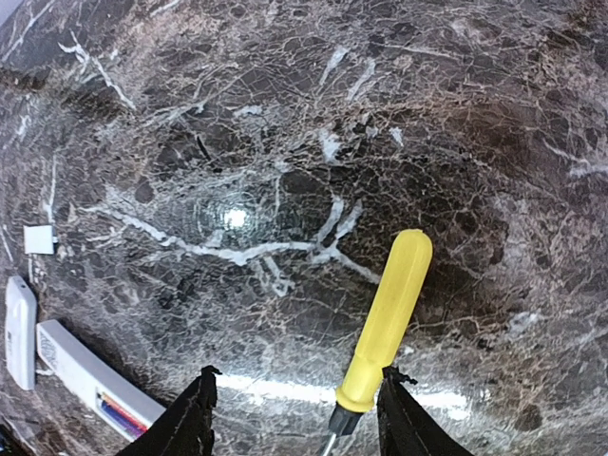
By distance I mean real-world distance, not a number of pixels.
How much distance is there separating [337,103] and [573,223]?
0.123m

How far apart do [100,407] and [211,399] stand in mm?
169

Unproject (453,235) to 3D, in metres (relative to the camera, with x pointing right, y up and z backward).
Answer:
(0.068, -0.003, -0.128)

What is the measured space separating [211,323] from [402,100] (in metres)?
0.148

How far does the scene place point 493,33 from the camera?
11.6cm

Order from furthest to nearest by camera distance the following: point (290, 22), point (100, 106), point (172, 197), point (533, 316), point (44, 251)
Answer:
point (44, 251) > point (100, 106) > point (172, 197) > point (290, 22) > point (533, 316)

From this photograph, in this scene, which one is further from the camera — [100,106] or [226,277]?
[100,106]

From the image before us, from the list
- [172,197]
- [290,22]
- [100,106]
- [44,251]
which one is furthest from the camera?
[44,251]

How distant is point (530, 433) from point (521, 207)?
0.379ft

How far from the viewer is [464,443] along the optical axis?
0.408 feet

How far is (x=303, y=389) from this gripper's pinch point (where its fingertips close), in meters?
0.065

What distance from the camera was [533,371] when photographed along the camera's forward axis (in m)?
0.114

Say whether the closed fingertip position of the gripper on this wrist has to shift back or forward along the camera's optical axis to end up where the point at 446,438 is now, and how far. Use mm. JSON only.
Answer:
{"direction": "back", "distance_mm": 36}

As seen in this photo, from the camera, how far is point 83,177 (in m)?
0.204

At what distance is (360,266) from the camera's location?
0.141m

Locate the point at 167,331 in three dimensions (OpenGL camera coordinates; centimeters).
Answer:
(-7.6, -6.1, -17.9)

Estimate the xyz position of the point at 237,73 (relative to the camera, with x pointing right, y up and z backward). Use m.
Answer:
(-0.030, 0.083, -0.159)

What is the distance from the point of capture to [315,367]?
14.9 cm

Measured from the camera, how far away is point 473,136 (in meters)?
0.123

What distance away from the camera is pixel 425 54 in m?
0.128

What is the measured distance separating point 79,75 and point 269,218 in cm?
21.4

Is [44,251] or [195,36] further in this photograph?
[44,251]

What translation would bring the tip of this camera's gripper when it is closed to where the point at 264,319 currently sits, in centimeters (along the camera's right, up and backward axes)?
(-1.5, 0.7, -6.4)

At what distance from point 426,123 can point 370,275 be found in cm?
7.2

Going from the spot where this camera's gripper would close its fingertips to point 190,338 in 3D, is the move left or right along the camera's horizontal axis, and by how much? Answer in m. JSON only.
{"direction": "left", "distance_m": 0.060}

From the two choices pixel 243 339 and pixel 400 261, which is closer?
pixel 400 261

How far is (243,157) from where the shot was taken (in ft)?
0.521
